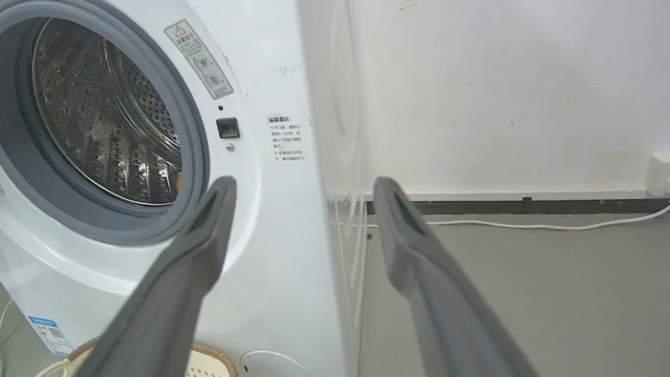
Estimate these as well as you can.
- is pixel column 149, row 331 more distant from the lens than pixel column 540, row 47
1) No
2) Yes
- 1
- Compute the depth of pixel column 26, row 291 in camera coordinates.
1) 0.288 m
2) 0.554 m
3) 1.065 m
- 2
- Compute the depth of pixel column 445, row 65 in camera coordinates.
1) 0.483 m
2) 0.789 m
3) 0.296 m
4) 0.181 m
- 2
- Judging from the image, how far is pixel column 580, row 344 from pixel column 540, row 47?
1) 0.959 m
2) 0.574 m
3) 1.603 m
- 2
